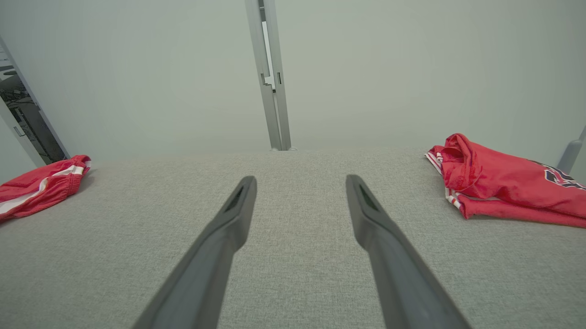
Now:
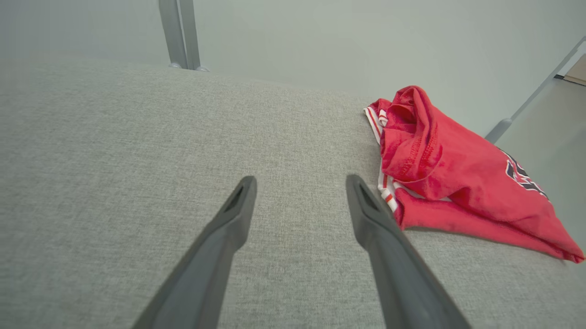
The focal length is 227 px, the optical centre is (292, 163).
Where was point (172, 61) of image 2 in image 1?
[272, 147]
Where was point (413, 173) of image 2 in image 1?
[466, 185]
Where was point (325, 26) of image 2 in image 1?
[379, 103]
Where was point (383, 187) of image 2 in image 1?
[449, 196]
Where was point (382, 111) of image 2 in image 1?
[438, 153]
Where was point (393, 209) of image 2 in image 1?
[458, 206]
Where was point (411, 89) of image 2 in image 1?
[455, 136]
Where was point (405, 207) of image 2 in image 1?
[465, 204]
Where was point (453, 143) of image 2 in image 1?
[493, 164]
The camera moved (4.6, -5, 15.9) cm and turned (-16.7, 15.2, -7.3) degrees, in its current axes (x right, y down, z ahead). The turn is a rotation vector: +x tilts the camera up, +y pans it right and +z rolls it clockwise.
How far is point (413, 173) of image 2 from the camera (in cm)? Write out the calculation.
Same point in image 1: (466, 185)
Lens distortion: small
With the camera's turn undone = (466, 185) rotated by (16.7, -15.2, 7.3) degrees = (386, 135)
Disparity in y = 135 − 173 = -38 px
Pixels from centre = 135 − 163 = -28 px
Depth = (focal length × move down − pixels from centre × move ahead) ÷ disparity = (227 × (-5) − (-28) × 15.9) ÷ (-38) = (-1135 − (-445.2)) ÷ (-38) = -689.8 ÷ (-38) = 18.2 cm
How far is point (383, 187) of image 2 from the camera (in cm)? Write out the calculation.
Same point in image 1: (449, 196)
Lens distortion: small
With the camera's turn undone = (449, 196) rotated by (16.7, -15.2, 7.3) degrees = (371, 143)
Disparity in y = 143 − 187 = -44 px
Pixels from centre = 143 − 163 = -20 px
Depth = (focal length × move down − pixels from centre × move ahead) ÷ disparity = (227 × (-5) − (-20) × 15.9) ÷ (-44) = (-1135 − (-318)) ÷ (-44) = -817 ÷ (-44) = 18.6 cm
